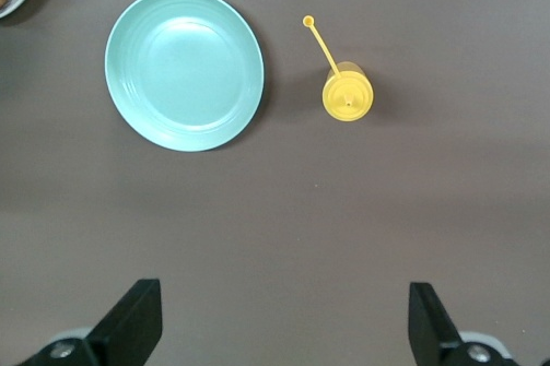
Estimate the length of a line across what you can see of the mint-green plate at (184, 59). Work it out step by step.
Physical size ≈ 19.7 cm
Edge pixels: (105, 69), (262, 69)
Size in pixels = 262 − 105 = 157 px
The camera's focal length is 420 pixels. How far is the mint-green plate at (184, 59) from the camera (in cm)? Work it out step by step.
Depth = focal length × physical size / size in pixels = 420 × 19.7 / 157 = 52.7 cm
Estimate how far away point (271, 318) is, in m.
0.619
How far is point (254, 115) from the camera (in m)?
0.551
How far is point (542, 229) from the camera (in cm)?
56.5
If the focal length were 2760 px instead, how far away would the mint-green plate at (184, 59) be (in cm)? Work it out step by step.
Depth = focal length × physical size / size in pixels = 2760 × 19.7 / 157 = 346.3 cm
